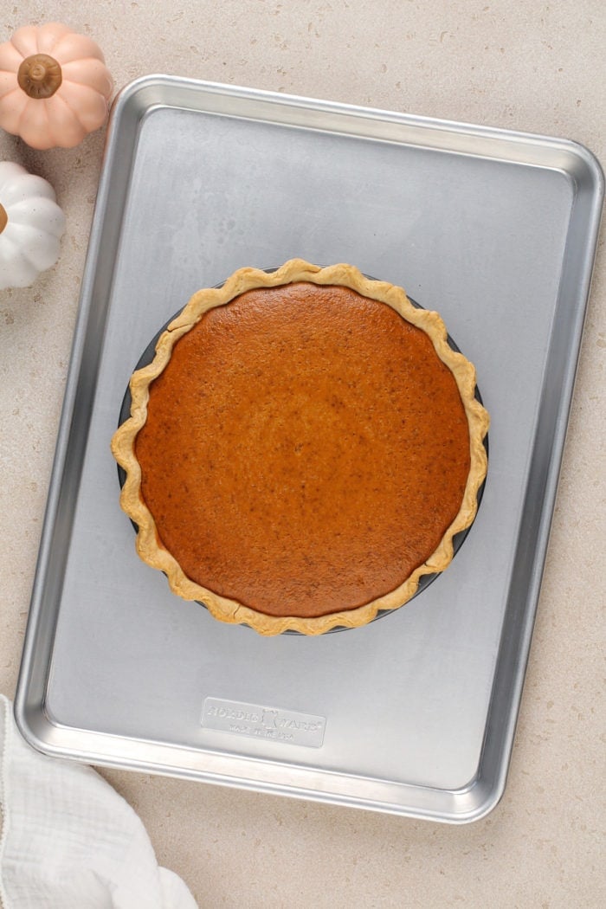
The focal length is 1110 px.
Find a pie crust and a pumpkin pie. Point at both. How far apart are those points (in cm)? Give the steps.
Pie crust: pixel (164, 357), depth ≈ 71.4 cm
Pumpkin pie: pixel (302, 450), depth ≈ 71.1 cm
Difference in the image plane ≈ 10.8 cm
Depth difference = 71.4 - 71.1 = 0.3 cm
Straight-line distance = √(difference in the image plane² + depth difference²) = √(10.8² + 0.3²) = 10.8 cm
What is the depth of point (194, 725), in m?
0.803
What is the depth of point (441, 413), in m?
0.716
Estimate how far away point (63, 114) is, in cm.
75.5
